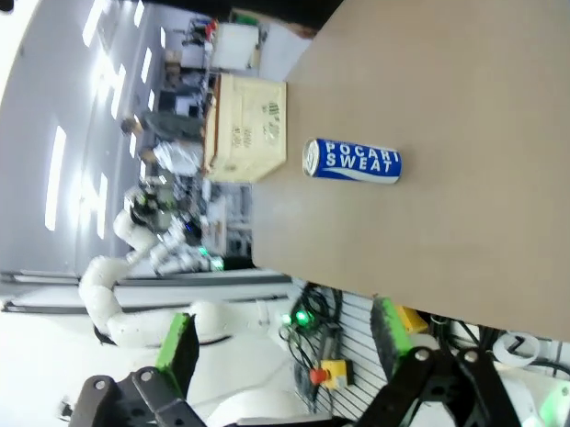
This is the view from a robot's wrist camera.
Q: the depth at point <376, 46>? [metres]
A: Roughly 0.504 metres from the viewpoint.
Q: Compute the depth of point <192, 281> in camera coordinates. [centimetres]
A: It's roughly 171.3 centimetres from the lens.
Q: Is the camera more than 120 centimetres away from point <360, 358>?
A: no
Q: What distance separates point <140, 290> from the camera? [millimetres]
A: Around 1614 millimetres.
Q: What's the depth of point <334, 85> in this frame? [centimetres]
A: It's about 65.5 centimetres away.
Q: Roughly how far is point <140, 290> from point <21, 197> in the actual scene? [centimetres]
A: approx 200.0 centimetres
